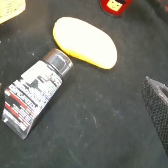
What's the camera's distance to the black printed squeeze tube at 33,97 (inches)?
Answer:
10.3 in.
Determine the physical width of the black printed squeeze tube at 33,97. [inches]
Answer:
2.1 in.
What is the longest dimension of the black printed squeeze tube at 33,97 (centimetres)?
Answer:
13.1 cm.
